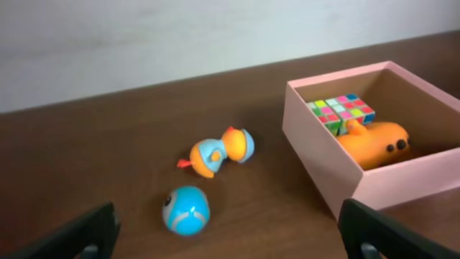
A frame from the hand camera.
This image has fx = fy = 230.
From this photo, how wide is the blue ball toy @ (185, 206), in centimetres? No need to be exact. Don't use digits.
six centimetres

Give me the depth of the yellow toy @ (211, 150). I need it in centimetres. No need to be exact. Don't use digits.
thirty-four centimetres

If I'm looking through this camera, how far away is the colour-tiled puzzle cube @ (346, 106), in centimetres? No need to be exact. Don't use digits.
thirty-eight centimetres

